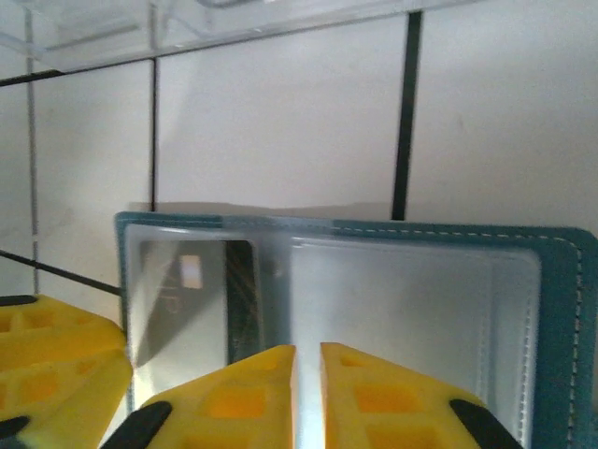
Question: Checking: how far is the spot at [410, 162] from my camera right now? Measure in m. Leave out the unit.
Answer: 0.095

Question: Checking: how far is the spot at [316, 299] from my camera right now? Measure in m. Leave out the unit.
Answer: 0.108

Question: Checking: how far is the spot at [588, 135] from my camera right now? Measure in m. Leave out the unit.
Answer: 0.076

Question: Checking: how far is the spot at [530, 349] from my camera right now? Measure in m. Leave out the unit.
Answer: 0.082

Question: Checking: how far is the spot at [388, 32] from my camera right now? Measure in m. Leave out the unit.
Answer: 0.095

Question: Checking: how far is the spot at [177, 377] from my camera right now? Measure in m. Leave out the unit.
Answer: 0.140

